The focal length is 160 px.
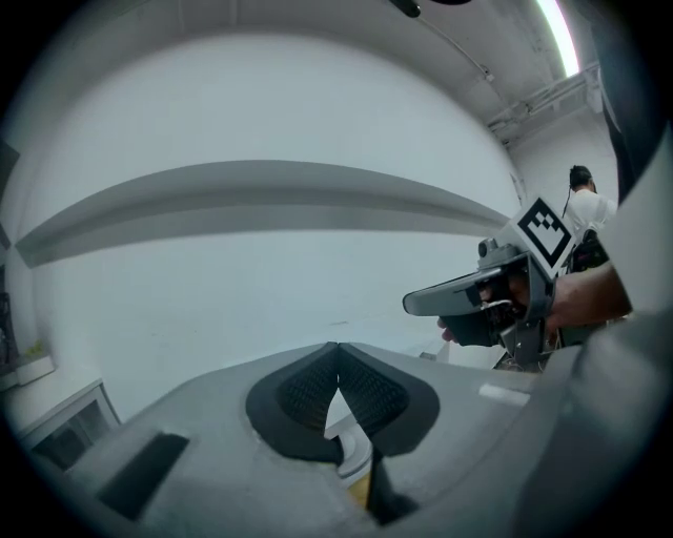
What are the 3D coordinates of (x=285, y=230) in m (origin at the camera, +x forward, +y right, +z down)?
(0.518, -0.178, -0.125)

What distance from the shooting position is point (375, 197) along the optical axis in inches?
25.71

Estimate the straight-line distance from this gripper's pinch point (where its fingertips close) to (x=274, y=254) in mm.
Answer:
455

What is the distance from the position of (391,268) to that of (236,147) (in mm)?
679

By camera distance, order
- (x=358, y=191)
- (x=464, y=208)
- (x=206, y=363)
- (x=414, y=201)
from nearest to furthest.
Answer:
(x=206, y=363) < (x=358, y=191) < (x=414, y=201) < (x=464, y=208)

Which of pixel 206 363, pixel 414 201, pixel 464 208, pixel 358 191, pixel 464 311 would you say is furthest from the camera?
pixel 464 208

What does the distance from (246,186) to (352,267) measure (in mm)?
470

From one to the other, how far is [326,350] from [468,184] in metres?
1.10

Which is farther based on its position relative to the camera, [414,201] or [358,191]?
[414,201]

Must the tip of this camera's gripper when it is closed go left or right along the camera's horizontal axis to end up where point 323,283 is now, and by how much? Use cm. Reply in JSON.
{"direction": "left", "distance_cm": 5.8}

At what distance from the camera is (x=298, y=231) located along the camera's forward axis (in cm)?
53.2

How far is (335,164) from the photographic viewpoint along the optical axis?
41.5 centimetres

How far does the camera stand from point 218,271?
0.43 m

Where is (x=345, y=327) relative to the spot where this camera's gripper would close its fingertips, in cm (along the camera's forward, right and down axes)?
(44.7, 2.0, 16.6)

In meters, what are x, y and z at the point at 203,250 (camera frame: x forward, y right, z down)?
(0.422, -0.434, -0.054)

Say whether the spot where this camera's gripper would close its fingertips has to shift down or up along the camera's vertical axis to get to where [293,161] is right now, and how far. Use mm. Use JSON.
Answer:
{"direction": "up", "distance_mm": 342}

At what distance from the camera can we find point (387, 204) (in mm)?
671

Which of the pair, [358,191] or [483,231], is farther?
[483,231]

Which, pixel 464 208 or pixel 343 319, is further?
pixel 464 208

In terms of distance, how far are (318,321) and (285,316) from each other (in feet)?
0.37

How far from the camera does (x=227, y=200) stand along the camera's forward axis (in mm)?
455

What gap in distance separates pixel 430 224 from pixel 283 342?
87.4 cm

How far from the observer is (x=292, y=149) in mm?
373

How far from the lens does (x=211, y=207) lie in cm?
43.6

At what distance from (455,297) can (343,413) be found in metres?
0.20

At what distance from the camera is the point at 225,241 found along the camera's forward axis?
0.45m

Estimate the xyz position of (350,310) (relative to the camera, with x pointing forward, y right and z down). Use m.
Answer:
(0.572, 0.047, 0.160)
